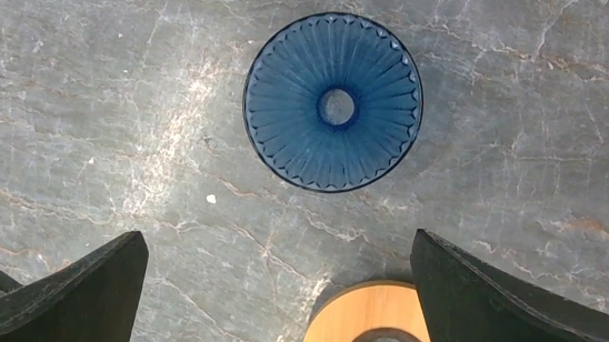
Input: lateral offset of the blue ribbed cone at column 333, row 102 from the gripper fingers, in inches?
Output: Right: 1.5 inches.
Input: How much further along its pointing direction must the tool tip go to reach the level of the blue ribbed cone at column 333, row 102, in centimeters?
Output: 17.2 centimeters.
